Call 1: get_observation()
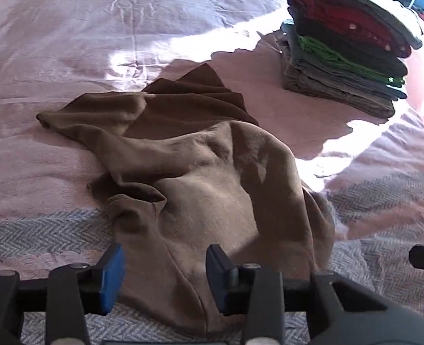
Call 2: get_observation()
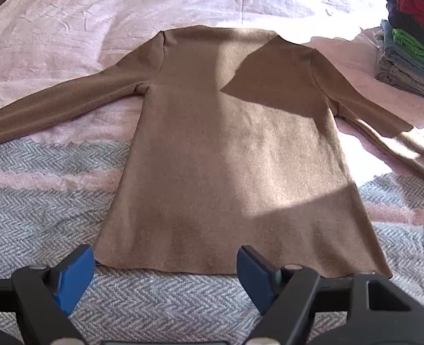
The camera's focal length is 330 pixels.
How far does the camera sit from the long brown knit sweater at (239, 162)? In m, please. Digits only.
0.480
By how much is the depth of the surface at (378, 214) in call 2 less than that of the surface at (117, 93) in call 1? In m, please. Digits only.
0.108
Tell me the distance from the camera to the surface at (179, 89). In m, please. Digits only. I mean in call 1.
0.621
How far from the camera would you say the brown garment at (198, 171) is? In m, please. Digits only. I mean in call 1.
0.500
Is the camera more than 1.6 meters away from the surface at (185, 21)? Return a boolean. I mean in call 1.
false
